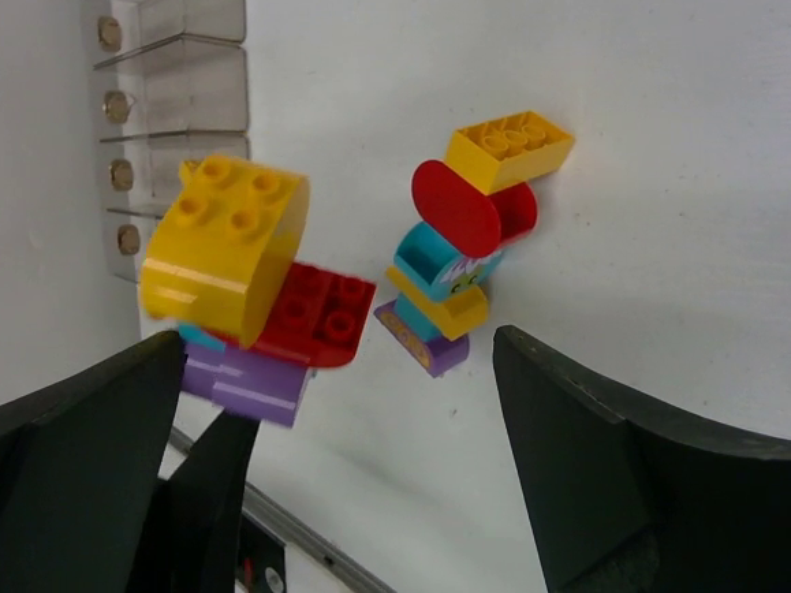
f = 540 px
the purple brick at (437, 354) is the destination; in depth from the camera, the yellow brick at (221, 250) goes farther
The purple brick at (437, 354), when compared with the yellow brick at (221, 250) in the photo, sits on the right.
Looking at the image, the purple brick at (437, 354) is positioned relative to the yellow brick at (221, 250) in this vertical direction: down.
